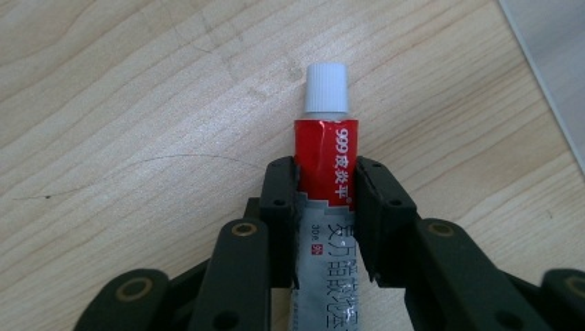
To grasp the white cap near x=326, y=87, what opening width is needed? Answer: About 1.2 cm across.
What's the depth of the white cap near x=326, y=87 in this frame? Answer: The depth is 8.9 cm.
